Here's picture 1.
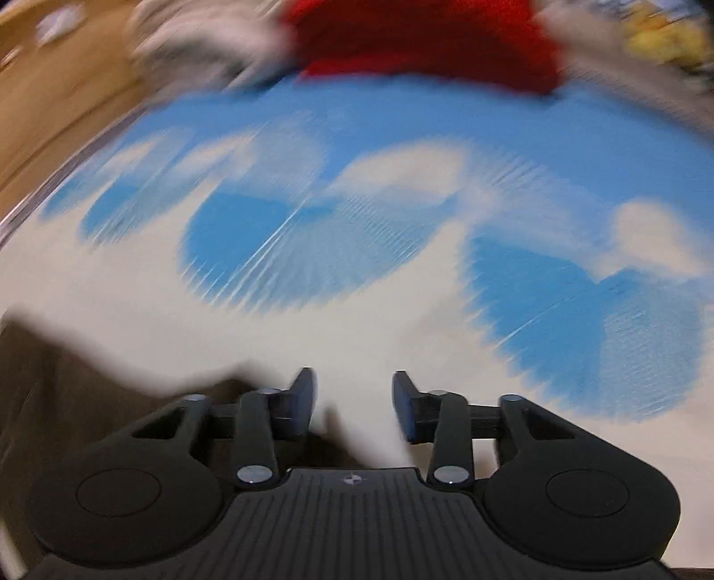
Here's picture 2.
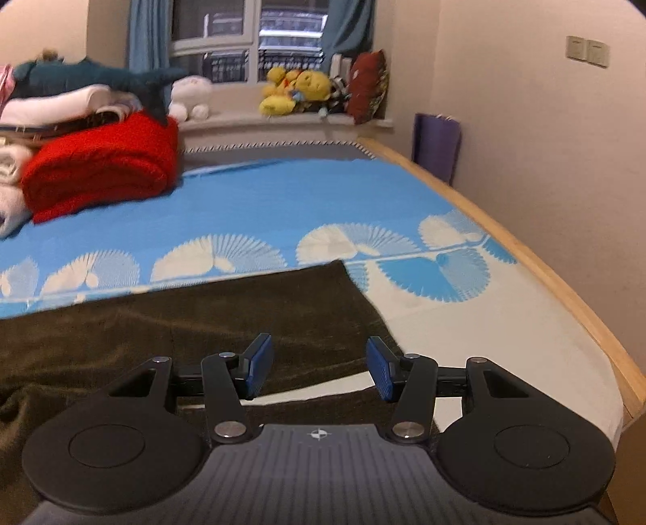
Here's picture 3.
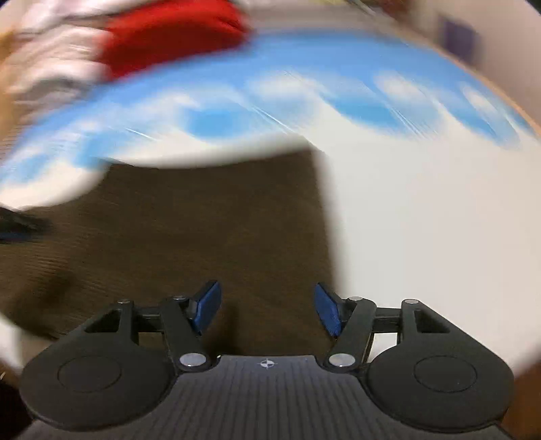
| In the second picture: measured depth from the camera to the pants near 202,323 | 43.4 cm |
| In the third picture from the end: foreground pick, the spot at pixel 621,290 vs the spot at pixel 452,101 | the spot at pixel 621,290 |
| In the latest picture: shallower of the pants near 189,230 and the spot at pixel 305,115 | the pants near 189,230 |
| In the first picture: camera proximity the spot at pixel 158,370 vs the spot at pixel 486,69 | the spot at pixel 158,370 |
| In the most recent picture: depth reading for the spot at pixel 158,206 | 29.3 cm |
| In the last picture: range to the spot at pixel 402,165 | 35.2 cm |
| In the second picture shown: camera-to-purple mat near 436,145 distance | 116.7 cm |
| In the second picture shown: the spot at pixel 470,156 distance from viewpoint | 113.1 cm |
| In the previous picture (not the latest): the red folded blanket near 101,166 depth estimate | 66.9 cm |
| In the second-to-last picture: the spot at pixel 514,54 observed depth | 73.2 cm |
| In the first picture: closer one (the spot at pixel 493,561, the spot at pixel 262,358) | the spot at pixel 493,561 |
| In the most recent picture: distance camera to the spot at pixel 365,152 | 37.6 cm |
